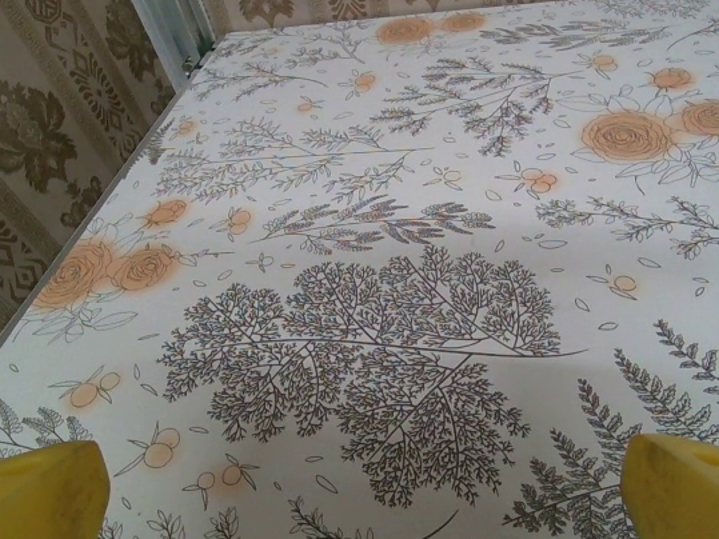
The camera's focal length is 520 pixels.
**Question:** Please estimate how far the spot at pixel x=460, y=448 lies from the spot at pixel x=710, y=360. (Unit: m)
**Answer:** about 0.088 meters

**Question:** How far into the scene is the spot at pixel x=699, y=338, counting from the camera in m?
**Answer:** about 0.177 meters

**Question:** From the camera, how far is the spot at pixel x=663, y=35 in m?
**Answer:** about 0.303 meters

**Question:** I need to know: is the spot at pixel x=304, y=239 over 0.5 meters from the camera? (Y/N)
**Answer:** N

**Question:** How far is the spot at pixel x=388, y=286 from me, looking through this camera in m?
**Answer:** about 0.216 meters

**Question:** The spot at pixel x=295, y=375 and the spot at pixel x=460, y=448: which is further from the camera?
**Answer:** the spot at pixel x=295, y=375

**Question:** What distance is the spot at pixel x=710, y=360 from the camera at in m?
**Answer:** about 0.172 meters

